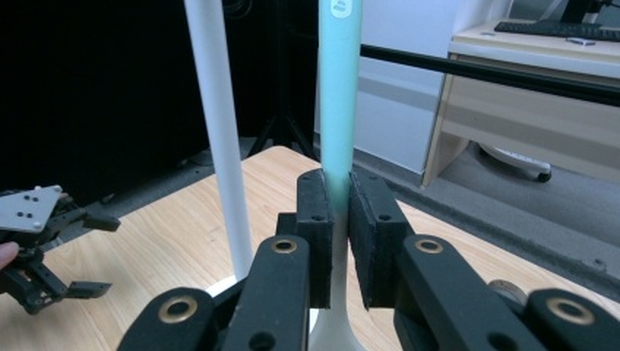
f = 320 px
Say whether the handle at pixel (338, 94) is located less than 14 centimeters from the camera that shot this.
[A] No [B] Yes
[B]
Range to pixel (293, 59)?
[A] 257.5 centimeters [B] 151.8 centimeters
[B]
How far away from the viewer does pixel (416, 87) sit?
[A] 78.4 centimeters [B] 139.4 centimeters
[B]
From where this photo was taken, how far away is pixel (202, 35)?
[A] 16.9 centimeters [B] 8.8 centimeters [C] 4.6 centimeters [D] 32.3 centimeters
[A]
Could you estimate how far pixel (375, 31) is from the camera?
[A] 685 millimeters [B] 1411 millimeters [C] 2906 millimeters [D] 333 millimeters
[B]
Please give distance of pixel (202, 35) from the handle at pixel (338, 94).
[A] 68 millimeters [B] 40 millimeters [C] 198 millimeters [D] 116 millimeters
[D]
